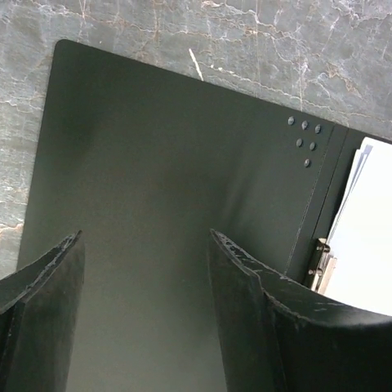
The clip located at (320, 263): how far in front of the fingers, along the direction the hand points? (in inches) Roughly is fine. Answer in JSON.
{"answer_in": 3}
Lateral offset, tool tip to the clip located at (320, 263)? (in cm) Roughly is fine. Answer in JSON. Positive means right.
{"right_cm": 17}
